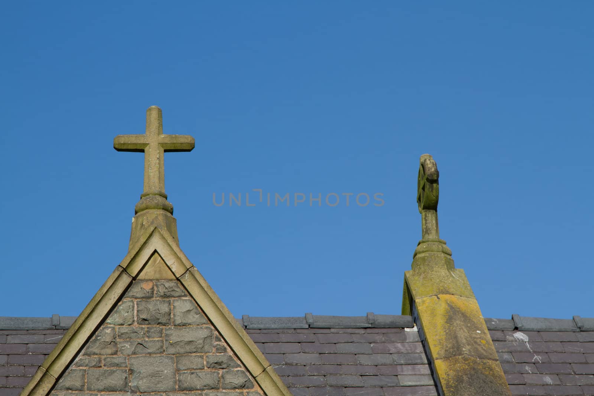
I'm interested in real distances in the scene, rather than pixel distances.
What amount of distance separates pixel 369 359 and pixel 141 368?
4924 mm

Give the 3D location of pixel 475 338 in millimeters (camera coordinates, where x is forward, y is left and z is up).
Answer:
(17250, -1782, -1403)

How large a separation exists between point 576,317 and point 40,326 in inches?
246

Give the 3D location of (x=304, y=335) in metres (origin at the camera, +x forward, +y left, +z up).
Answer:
(18.83, -0.09, -1.50)

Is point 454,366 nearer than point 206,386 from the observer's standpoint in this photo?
No

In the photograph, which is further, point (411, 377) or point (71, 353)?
point (411, 377)

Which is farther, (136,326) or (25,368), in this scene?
(25,368)

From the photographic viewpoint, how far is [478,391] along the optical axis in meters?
16.1

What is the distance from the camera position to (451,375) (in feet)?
54.4

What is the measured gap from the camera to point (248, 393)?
44.9 feet

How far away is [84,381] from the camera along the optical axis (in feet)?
44.3

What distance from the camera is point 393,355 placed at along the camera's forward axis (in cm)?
1836

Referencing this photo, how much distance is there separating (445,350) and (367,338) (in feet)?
6.10

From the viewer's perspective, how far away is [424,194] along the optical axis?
1911 cm

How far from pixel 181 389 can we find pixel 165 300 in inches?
36.5

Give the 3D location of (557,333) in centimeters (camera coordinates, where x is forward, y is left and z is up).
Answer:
(1991, -301, -157)

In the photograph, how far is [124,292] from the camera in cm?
1422

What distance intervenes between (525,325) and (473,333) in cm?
247

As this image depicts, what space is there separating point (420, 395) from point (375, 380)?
550 millimetres

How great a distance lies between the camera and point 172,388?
13.6 meters

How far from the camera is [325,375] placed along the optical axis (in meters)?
17.5
